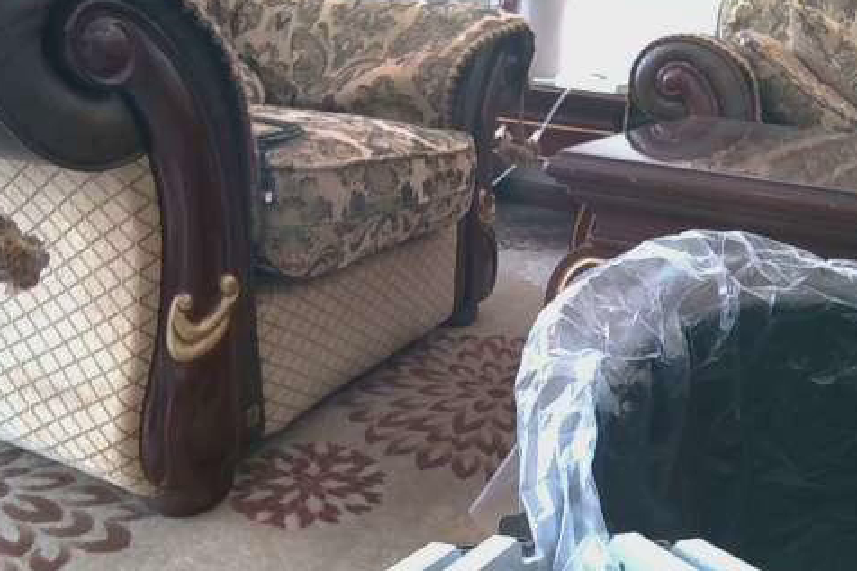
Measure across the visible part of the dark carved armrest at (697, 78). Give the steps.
Actual span ≈ 29.7 cm
Edge pixels: (632, 78), (753, 78)
Span in pixels = 753 − 632 = 121 px
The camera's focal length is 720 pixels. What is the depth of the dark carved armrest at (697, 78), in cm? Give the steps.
Distance from the camera = focal length × actual span / span in pixels = 720 × 29.7 / 121 = 176.7 cm
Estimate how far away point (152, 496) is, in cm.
90.0
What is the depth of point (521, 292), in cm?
192.0
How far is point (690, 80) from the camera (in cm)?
177.0
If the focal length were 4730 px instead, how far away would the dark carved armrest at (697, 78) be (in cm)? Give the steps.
Distance from the camera = focal length × actual span / span in pixels = 4730 × 29.7 / 121 = 1161.0 cm
